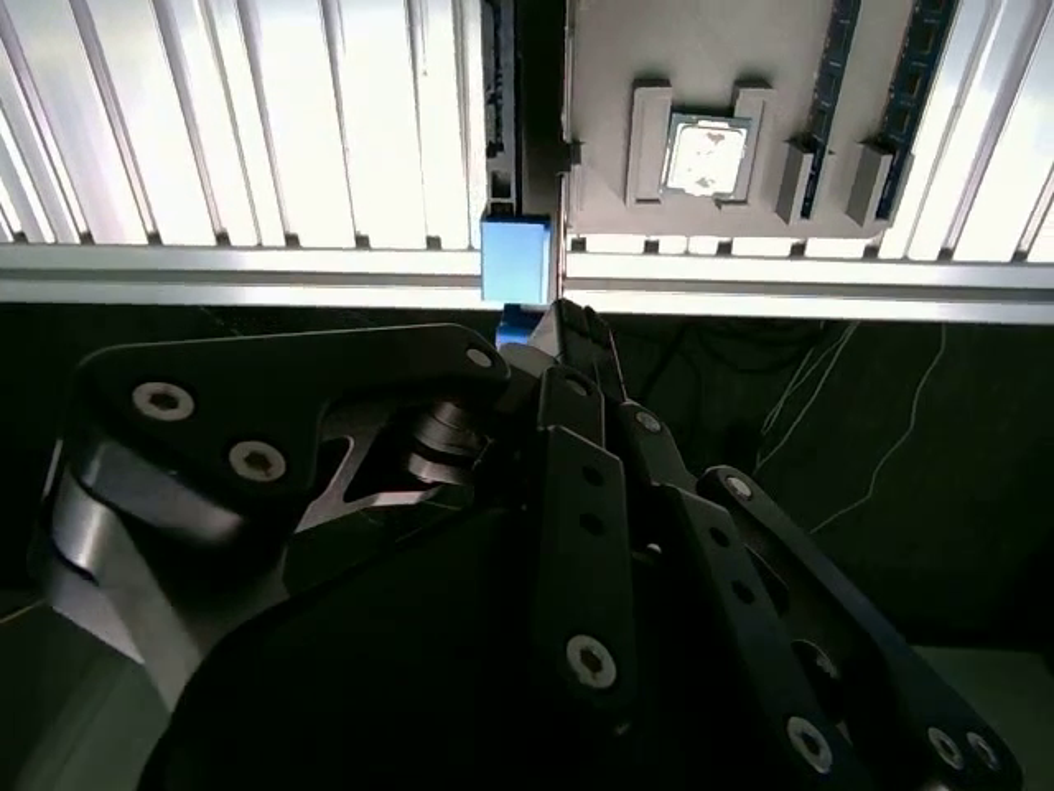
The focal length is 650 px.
**Question:** check: width of the disk < 5 cm? Write 1 for yes and 0 for no.
**Answer:** 1

**Question:** the depth at the ribbed aluminium table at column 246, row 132? Roughly is fine. Use a full sentence.
**Answer:** From where the picture was taken, the ribbed aluminium table is about 33 cm away.

**Question:** If you stretched a string from the disk at column 514, row 262 straight to the processor chip at column 707, row 159, how long would it be? Roughly is fine. Use a full sentence.
**Answer:** Measured in 3D, the distance from the disk to the processor chip is 16 cm.

**Question:** Which is at less depth: the grey fixture plate or the disk? Use a full sentence.
**Answer:** The nearer to the camera, of the grey fixture plate and the disk, is the disk.

